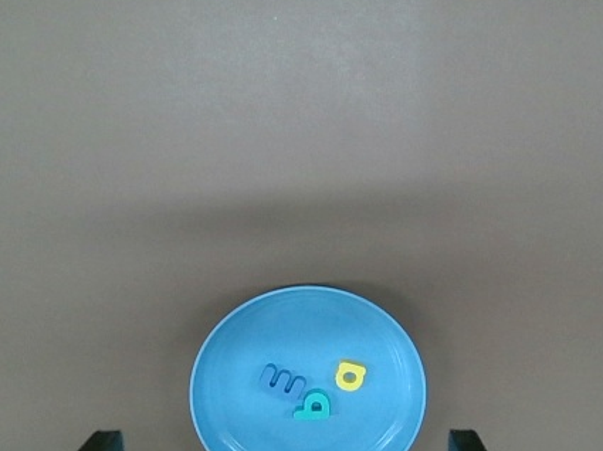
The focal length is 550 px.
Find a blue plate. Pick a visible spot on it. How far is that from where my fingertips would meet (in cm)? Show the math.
Where the fingertips would meet: pixel (287, 442), depth: about 16.4 cm
Blue plate: pixel (307, 394), depth: about 47.7 cm
Forward = object depth - fingertip depth = 47.7 - 16.4 = 31.3 cm
Right of the fingertips: about -0.3 cm
Down from the fingertips: about 7.7 cm
Straight-line distance = sqrt(forward^2 + right^2 + down^2) = sqrt(31.3^2 + (-0.3)^2 + 7.7^2) = 32.2 cm
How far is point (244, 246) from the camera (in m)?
0.458
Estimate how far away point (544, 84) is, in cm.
43.9
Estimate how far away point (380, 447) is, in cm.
48.2
